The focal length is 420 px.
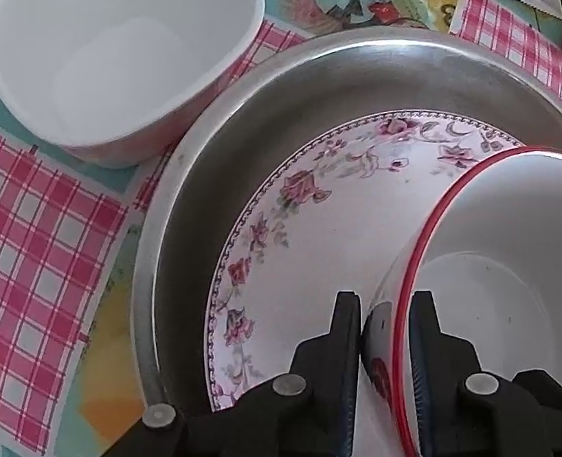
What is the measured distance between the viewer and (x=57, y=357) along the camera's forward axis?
0.536 ft

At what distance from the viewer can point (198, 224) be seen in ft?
0.441

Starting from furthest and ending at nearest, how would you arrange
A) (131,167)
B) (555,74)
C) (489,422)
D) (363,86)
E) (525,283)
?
(555,74), (131,167), (363,86), (525,283), (489,422)

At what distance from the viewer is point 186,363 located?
122mm

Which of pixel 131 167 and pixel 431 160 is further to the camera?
pixel 131 167

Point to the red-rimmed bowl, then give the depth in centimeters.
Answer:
(549, 294), 13.8 centimeters

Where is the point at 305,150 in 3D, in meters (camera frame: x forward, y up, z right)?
(0.139, 0.026, 0.008)

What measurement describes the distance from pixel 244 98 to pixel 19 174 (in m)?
0.124

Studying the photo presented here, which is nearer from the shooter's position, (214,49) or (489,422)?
(489,422)

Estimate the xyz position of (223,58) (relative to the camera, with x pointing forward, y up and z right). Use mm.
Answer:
(141, 59, -22)

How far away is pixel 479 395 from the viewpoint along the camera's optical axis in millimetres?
70

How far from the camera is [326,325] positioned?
0.160 metres

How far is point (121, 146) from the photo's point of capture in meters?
0.138

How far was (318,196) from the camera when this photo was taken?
0.156m

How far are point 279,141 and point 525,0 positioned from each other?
25.9cm

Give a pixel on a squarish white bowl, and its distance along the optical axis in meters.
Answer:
[123, 33], 0.198 meters

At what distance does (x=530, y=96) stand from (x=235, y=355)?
0.570 feet

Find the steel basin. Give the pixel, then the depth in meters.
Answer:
(219, 163), 0.139 meters

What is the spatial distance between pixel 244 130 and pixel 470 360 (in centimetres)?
10.2

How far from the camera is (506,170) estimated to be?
10.5 cm
